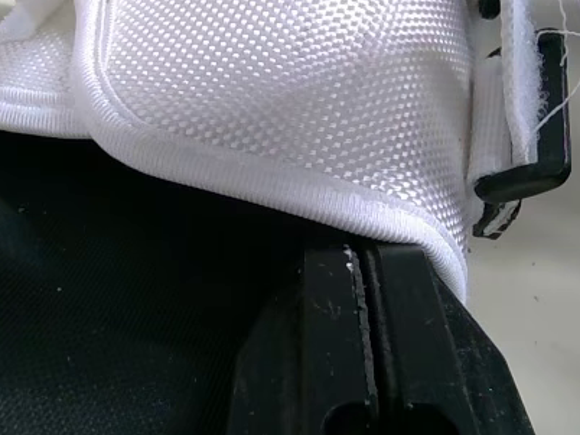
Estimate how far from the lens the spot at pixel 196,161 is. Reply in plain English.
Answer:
The camera sees the spot at pixel 196,161 at a depth of 82mm.
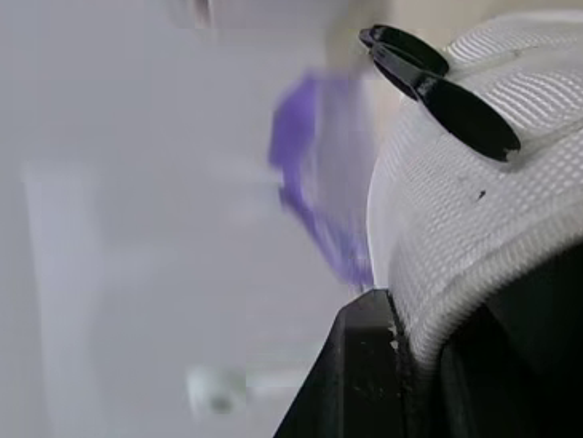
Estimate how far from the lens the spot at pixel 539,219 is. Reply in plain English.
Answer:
The camera sees the spot at pixel 539,219 at a depth of 65mm.
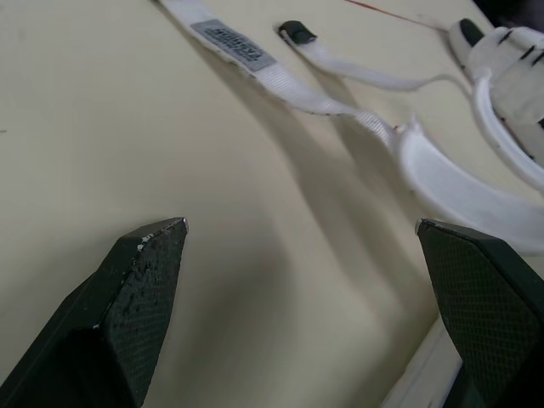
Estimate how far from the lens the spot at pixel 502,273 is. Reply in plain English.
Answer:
The camera sees the spot at pixel 502,273 at a depth of 64mm.
